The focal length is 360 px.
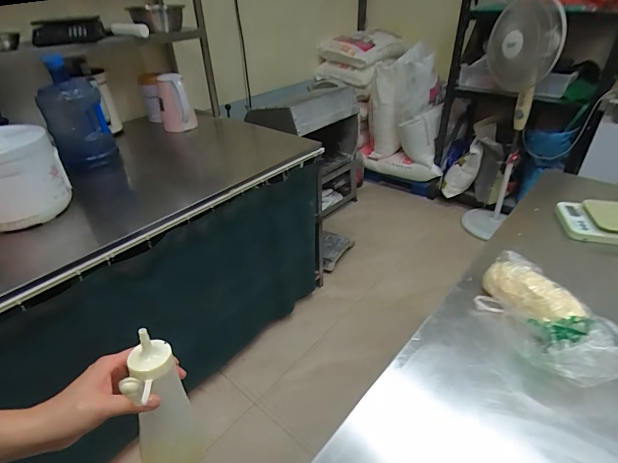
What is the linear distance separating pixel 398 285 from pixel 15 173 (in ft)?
5.48

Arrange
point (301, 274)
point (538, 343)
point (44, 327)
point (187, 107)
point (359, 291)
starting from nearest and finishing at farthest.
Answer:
1. point (538, 343)
2. point (44, 327)
3. point (301, 274)
4. point (187, 107)
5. point (359, 291)

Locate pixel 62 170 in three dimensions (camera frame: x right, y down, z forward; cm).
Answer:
(-76.9, -19.0, 113.8)

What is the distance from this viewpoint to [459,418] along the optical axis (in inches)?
20.50

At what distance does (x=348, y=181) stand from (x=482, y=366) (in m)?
2.24

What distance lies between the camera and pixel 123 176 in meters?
1.60

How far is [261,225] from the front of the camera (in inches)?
55.79

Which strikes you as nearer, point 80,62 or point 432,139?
point 80,62

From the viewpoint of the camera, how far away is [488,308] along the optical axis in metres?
0.68

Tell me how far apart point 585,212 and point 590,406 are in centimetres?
55.1

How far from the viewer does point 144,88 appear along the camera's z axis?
2005 millimetres

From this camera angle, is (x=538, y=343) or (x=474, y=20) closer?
(x=538, y=343)

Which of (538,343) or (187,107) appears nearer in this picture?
(538,343)

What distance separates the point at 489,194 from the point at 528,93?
2.356 ft

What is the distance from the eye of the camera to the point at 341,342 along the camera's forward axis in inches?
65.61

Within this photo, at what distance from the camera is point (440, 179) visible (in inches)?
102.81

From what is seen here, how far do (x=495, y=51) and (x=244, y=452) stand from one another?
2.28 meters

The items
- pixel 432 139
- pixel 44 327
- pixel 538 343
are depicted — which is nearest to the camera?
pixel 538 343

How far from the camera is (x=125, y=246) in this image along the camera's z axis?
1034mm

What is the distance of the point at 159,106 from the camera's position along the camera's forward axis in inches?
74.82

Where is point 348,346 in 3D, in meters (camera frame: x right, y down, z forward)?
(0.176, 0.520, 1.646)

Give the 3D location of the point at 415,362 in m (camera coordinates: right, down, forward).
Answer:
(0.174, 0.214, 0.597)

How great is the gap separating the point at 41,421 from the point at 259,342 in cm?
141.0
